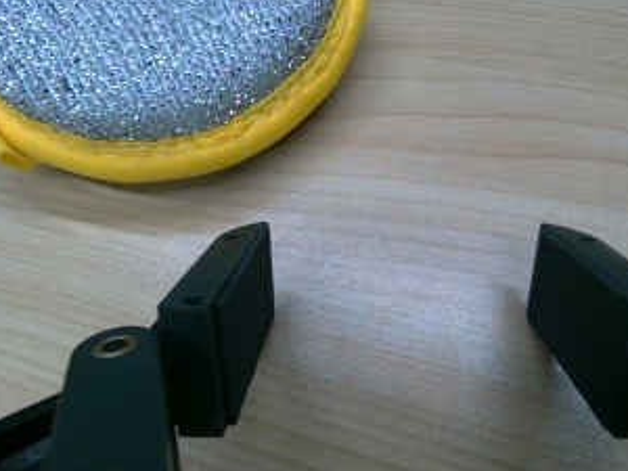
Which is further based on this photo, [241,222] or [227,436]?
[241,222]

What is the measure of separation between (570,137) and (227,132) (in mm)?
98

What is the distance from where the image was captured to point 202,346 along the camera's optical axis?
2.64 inches

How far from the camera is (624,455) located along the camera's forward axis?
0.289 feet

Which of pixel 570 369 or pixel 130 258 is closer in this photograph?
pixel 570 369

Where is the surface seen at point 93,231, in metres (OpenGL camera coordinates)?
(-0.058, 0.001, -0.128)

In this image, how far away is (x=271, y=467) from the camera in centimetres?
9.6

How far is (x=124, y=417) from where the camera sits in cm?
5.2

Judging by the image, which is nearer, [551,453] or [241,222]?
[551,453]

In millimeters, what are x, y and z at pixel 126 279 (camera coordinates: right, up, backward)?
(-47, -11, -120)

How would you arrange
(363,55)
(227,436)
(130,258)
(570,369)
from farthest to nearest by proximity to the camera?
(363,55) → (130,258) → (227,436) → (570,369)

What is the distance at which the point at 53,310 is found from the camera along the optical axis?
0.118 meters

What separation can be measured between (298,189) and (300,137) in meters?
0.018

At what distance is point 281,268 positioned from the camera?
0.118m

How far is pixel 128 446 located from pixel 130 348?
0.018 m

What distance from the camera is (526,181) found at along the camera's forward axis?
0.122m

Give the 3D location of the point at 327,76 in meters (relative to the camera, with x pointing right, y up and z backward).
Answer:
(0.004, 0.043, -0.122)

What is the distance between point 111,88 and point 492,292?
10.3 cm

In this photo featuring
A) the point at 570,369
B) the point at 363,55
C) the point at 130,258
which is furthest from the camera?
the point at 363,55

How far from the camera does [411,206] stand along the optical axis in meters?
0.122

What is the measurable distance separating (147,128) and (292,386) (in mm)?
69

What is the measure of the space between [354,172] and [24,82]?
0.083m

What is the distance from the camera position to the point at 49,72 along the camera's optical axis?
0.380 feet
